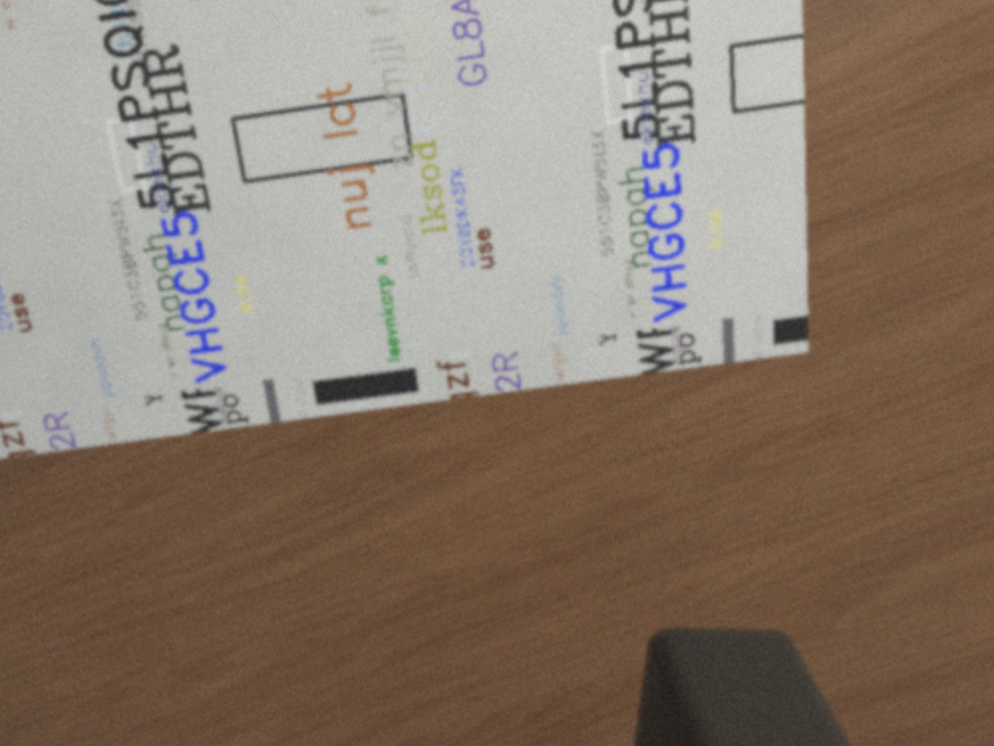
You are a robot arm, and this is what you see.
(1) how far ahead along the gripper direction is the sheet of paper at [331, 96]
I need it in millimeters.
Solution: Approx. 276 mm
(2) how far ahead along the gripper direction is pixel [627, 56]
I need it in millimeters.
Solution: Approx. 277 mm
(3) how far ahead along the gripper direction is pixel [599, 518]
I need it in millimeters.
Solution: Approx. 273 mm
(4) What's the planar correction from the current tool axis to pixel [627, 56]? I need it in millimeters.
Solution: Right: 102 mm / up: 6 mm
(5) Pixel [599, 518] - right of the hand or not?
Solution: Yes
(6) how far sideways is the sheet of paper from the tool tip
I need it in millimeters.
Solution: Right: 8 mm
